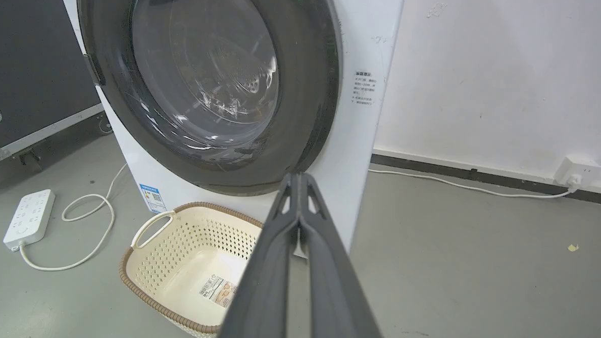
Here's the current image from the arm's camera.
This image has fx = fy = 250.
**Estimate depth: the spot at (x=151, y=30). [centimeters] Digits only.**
43.4

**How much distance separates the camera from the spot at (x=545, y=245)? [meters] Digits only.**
0.709

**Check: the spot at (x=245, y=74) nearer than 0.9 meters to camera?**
Yes

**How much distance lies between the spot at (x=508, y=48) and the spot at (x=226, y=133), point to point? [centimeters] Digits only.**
82.6

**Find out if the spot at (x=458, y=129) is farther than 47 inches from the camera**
No

